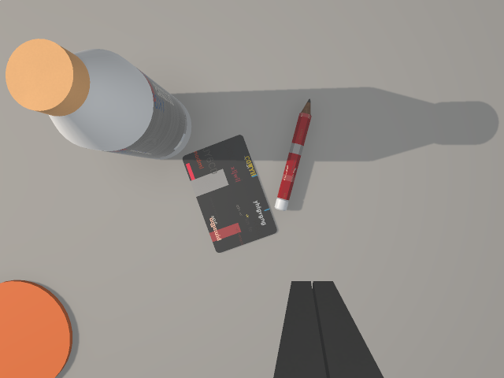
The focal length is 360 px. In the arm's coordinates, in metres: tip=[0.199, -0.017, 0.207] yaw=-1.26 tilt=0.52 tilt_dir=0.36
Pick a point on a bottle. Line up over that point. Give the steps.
Bottle: pixel (98, 100)
Where the gripper would land: (290, 214)
Error right in the picture ≈ -0.094 m
Error up in the picture ≈ 0.067 m
Picture right, in the arm's axes = (cos(yaw), sin(yaw)) = (cos(-1.26), sin(-1.26)) = (0.306, -0.952)
Picture up, in the arm's axes = (-sin(yaw), cos(yaw)) = (0.952, 0.306)
Move = error right × picture right + error up × picture up = -0.094 × (0.306, -0.952) + 0.067 × (0.952, 0.306) = (0.035, 0.110) m
Target = tip + move = (0.199, -0.017) + (0.035, 0.110) = (0.234, 0.093) m
Distance to move = √(0.035² + 0.110²) = 0.115 m
Lined up before the move (within 0.02 m)? 0.115 ≥ 0.02, so no
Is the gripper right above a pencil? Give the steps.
Pencil: pixel (294, 157)
Where the gripper would land: (290, 214)
Error right in the picture ≈ 0.003 m
Error up in the picture ≈ 0.045 m
Picture right, in the arm's axes = (cos(yaw), sin(yaw)) = (cos(-1.26), sin(-1.26)) = (0.306, -0.952)
Picture up, in the arm's axes = (-sin(yaw), cos(yaw)) = (0.952, 0.306)
Move = error right × picture right + error up × picture up = 0.003 × (0.306, -0.952) + 0.045 × (0.952, 0.306) = (0.044, 0.011) m
Target = tip + move = (0.199, -0.017) + (0.044, 0.011) = (0.243, -0.006) m
Distance to move = √(0.044² + 0.011²) = 0.045 m
Lined up (within 0.02 m)? 0.045 ≥ 0.02, so no
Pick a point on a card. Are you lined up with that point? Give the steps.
Card: pixel (229, 194)
Where the gripper would land: (290, 214)
Error right in the picture ≈ -0.050 m
Error up in the picture ≈ 0.017 m
Picture right, in the arm's axes = (cos(yaw), sin(yaw)) = (cos(-1.26), sin(-1.26)) = (0.306, -0.952)
Picture up, in the arm's axes = (-sin(yaw), cos(yaw)) = (0.952, 0.306)
Move = error right × picture right + error up × picture up = -0.050 × (0.306, -0.952) + 0.017 × (0.952, 0.306) = (0.001, 0.053) m
Target = tip + move = (0.199, -0.017) + (0.001, 0.053) = (0.200, 0.036) m
Distance to move = √(0.001² + 0.053²) = 0.053 m
Lined up (within 0.02 m)? 0.053 ≥ 0.02, so no
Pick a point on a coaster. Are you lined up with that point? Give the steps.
Coaster: pixel (32, 331)
Where the gripper would land: (290, 214)
Error right in the picture ≈ -0.222 m
Error up in the picture ≈ -0.100 m
Picture right, in the arm's axes = (cos(yaw), sin(yaw)) = (cos(-1.26), sin(-1.26)) = (0.306, -0.952)
Picture up, in the arm's axes = (-sin(yaw), cos(yaw)) = (0.952, 0.306)
Move = error right × picture right + error up × picture up = -0.222 × (0.306, -0.952) + (-0.100) × (0.952, 0.306) = (-0.163, 0.181) m
Target = tip + move = (0.199, -0.017) + (-0.163, 0.181) = (0.036, 0.164) m
Distance to move = √((-0.163)² + 0.181²) = 0.244 m
Lined up (within 0.02 m)? 0.244 ≥ 0.02, so no
